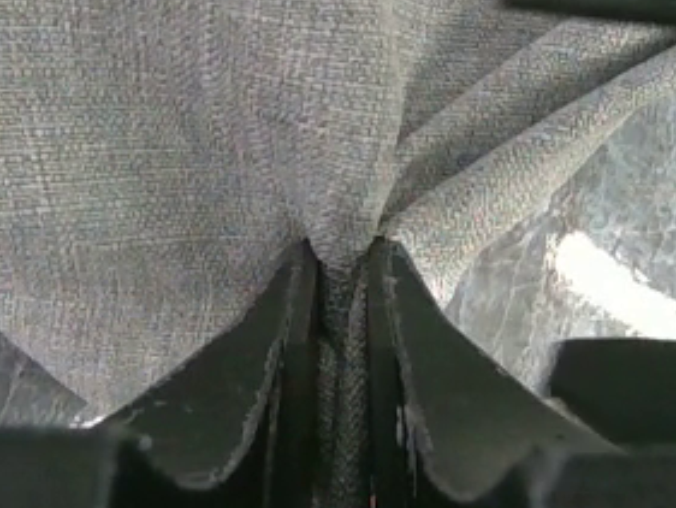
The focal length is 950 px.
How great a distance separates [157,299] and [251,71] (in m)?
0.05

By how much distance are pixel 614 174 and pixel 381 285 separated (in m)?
0.10

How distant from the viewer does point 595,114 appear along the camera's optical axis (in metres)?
0.17

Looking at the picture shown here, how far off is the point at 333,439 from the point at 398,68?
2.12 inches

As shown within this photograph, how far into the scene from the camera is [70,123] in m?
0.14

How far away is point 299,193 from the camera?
0.454 ft

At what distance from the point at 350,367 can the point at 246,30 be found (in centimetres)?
4.9

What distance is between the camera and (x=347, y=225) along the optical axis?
0.453ft

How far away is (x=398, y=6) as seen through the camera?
0.14 m

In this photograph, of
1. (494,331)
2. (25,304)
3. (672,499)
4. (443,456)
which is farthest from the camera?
(494,331)

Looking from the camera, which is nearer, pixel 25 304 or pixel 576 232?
pixel 25 304

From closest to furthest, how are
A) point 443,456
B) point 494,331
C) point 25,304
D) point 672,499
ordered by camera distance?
point 672,499
point 443,456
point 25,304
point 494,331

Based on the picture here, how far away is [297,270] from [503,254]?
76mm

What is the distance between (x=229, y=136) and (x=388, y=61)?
0.088 ft

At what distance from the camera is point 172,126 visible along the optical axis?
5.73 inches

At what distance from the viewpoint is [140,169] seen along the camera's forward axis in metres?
0.15

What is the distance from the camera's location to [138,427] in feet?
0.27

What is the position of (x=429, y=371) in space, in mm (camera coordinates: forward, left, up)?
(95, -9, -11)

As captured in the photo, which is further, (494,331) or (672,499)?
(494,331)

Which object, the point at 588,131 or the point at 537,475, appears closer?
the point at 537,475

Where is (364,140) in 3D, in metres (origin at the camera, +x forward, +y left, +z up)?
(0.134, -0.004, 0.016)

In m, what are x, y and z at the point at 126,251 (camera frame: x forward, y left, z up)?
(0.155, 0.034, 0.001)

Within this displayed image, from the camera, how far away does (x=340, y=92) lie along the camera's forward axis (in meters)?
0.13
